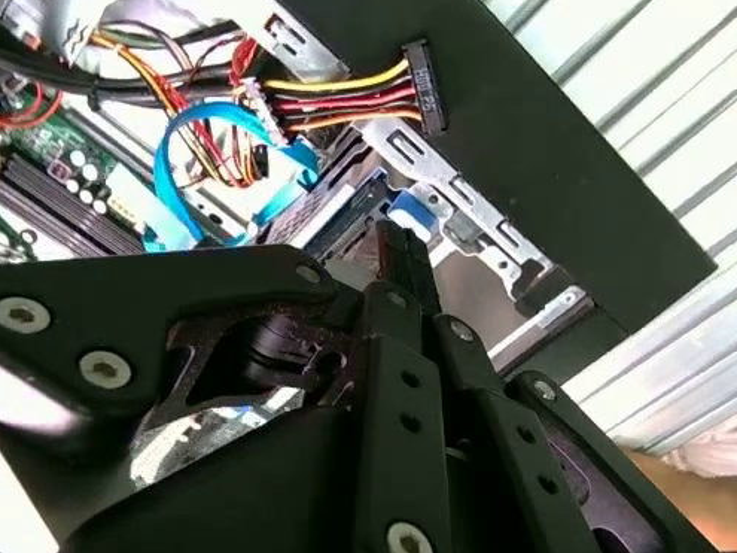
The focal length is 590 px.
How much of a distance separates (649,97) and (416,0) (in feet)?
0.787

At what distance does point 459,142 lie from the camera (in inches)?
6.97

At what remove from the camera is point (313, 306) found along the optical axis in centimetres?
11.1

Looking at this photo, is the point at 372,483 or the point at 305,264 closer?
the point at 372,483

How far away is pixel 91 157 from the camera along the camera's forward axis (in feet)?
1.113

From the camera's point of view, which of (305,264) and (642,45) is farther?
(642,45)

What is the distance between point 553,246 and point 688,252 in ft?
0.145

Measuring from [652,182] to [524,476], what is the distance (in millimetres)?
334

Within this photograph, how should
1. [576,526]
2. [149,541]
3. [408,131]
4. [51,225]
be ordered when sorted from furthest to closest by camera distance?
[51,225], [408,131], [576,526], [149,541]

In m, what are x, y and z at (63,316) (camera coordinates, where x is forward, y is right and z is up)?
(0.074, -0.039, -0.005)

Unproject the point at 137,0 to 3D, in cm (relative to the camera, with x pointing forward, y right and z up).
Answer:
(31.3, -12.2, 14.6)

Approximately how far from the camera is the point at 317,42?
166mm

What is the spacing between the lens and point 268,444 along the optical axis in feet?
0.255

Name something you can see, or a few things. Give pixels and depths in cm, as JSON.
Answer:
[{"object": "black power connector", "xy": [419, 79], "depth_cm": 15.2}]

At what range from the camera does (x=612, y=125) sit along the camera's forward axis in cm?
35.1

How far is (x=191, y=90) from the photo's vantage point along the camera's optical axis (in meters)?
0.276

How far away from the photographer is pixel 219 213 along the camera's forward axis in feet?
1.204
